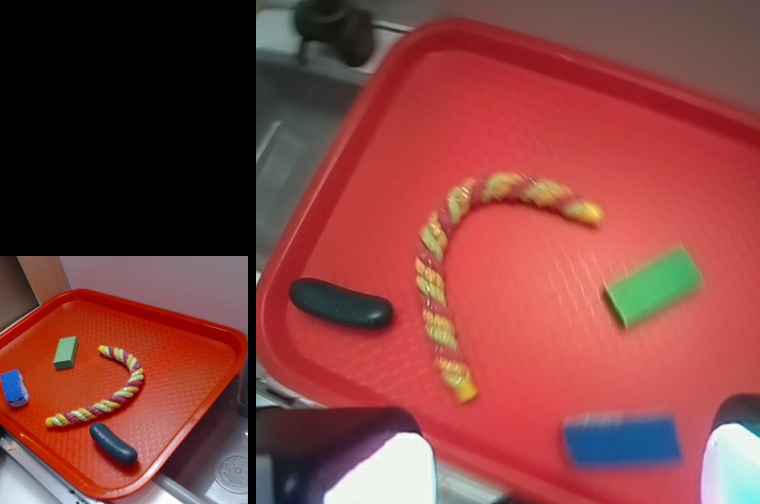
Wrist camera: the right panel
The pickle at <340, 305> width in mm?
24
